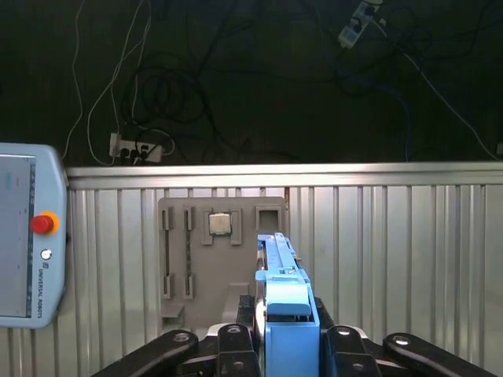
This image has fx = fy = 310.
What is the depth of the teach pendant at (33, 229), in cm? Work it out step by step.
Real size ≈ 29.4 cm
Edge pixels: (33, 144), (33, 328)
Size in pixels = 328 - 144 = 184 px
Distance = focal length * real size / size in pixels = 310 * 29.4 / 184 = 49.5 cm
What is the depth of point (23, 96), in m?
1.36
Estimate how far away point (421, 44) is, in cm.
130.1
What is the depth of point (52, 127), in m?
1.36
